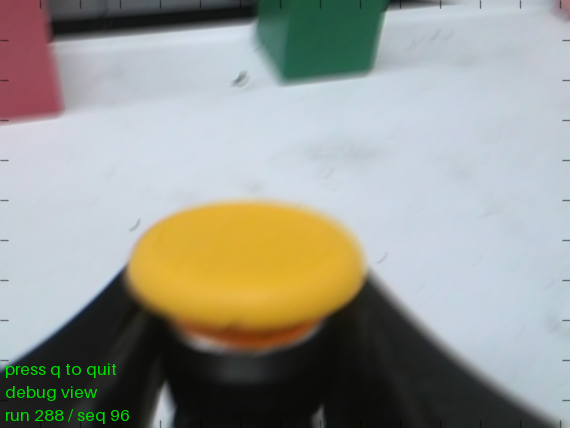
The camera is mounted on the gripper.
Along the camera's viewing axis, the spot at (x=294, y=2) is 0.265 meters out.
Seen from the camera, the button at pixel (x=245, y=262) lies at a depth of 0.098 meters.
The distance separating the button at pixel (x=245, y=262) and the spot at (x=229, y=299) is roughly 0.010 meters.
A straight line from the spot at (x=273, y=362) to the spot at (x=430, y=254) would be 0.137 meters long.
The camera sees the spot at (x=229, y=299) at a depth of 0.090 meters.
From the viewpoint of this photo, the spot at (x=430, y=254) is 0.218 meters away.
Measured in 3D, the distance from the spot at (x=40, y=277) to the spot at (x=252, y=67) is 0.157 meters.
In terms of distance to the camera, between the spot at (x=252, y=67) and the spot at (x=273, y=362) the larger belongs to the spot at (x=252, y=67).
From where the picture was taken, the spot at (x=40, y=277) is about 0.192 meters away.
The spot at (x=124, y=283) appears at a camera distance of 0.102 meters.
